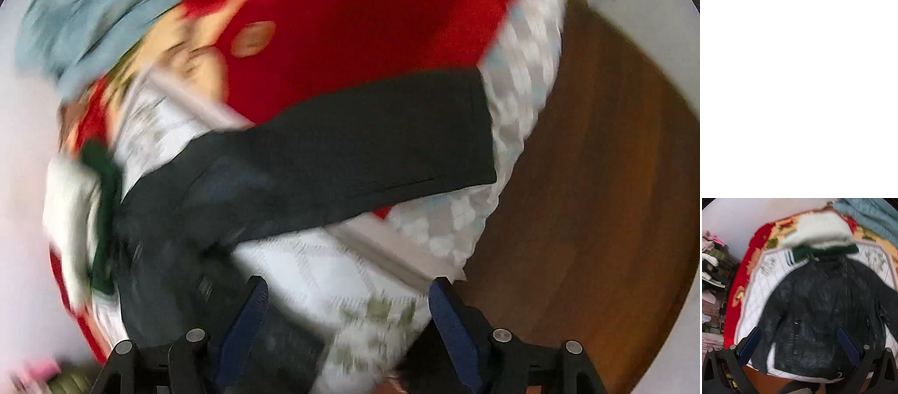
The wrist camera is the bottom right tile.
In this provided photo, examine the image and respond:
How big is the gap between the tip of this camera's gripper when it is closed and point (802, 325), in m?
0.217

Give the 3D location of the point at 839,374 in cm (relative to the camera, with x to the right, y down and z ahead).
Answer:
(14.1, 27.0, 21.1)

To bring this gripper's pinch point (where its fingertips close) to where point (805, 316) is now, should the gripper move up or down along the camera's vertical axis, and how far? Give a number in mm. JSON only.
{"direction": "down", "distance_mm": 35}

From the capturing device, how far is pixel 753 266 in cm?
60.9

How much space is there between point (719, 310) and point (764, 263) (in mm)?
1476

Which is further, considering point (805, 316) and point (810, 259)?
point (810, 259)

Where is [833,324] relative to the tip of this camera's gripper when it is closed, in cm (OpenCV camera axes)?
(11.9, 5.5, 16.4)

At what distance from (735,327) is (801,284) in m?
0.492

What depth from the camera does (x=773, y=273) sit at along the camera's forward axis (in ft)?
1.624

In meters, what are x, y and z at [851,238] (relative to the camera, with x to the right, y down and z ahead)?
(0.224, -0.251, 0.295)

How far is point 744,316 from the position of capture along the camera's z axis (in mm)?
464

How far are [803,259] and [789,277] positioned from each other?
119 millimetres

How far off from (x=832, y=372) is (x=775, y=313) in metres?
0.324

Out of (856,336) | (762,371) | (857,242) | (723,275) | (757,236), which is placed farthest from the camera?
(723,275)

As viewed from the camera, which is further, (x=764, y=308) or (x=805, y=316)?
(x=764, y=308)

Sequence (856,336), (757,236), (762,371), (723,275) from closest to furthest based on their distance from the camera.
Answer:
(856,336), (762,371), (757,236), (723,275)

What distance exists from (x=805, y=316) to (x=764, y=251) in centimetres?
61.3

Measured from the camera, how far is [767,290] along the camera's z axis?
0.462 m

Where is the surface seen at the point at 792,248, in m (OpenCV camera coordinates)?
(-0.038, -0.237, 0.413)

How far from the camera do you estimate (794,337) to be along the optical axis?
327 mm

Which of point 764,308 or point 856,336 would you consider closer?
point 856,336

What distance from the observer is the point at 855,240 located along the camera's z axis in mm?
400

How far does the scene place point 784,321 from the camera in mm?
366

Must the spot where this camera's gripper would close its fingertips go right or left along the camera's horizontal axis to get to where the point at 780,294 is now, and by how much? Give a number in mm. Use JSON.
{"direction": "left", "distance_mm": 88}

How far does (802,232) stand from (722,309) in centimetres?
168.9

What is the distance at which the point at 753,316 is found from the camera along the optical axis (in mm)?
438

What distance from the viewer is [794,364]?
0.922 feet
